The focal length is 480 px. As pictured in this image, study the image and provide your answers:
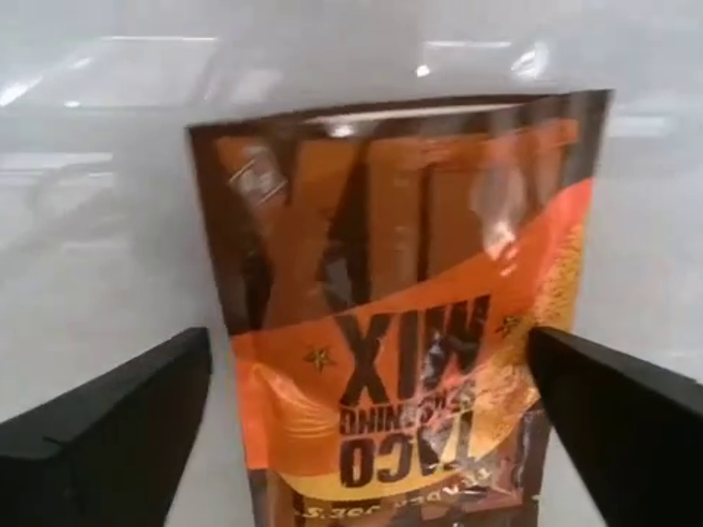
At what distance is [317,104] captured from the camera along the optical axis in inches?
3.79

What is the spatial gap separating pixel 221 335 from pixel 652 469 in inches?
3.56

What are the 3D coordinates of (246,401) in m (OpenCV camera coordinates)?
(-0.020, 0.027, 0.092)

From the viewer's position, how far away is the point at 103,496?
0.064 metres

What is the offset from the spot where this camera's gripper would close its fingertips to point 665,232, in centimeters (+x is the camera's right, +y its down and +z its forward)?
(6.4, -2.6, 0.0)

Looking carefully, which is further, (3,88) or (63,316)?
(63,316)

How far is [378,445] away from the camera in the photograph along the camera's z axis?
9.6 cm

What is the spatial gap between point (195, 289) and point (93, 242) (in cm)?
2.5

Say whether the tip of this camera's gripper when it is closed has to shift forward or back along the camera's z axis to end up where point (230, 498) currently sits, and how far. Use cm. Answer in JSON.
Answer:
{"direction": "forward", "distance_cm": 2.9}

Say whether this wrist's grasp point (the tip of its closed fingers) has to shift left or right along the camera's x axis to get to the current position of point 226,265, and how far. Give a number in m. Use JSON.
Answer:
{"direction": "left", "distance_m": 0.029}

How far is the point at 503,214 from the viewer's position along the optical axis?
86 mm

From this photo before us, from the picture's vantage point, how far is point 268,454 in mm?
96

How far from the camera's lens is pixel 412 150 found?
0.252 feet

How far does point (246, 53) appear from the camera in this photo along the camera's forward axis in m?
0.092

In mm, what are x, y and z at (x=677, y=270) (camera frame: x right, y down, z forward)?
(76, 2, 114)

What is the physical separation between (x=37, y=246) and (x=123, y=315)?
0.081 ft

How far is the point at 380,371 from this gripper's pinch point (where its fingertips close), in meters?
0.019

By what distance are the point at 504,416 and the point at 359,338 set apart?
0.130 feet

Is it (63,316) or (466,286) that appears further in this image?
(63,316)

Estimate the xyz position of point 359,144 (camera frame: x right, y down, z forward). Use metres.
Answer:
(0.001, -0.019, 0.075)

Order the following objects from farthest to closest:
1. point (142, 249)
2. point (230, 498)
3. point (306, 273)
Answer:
point (230, 498) > point (142, 249) > point (306, 273)

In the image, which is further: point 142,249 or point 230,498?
point 230,498

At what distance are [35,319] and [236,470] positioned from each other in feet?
0.219

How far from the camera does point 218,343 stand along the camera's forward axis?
0.387 feet

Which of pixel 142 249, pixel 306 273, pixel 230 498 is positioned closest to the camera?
pixel 306 273

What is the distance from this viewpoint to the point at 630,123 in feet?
0.328
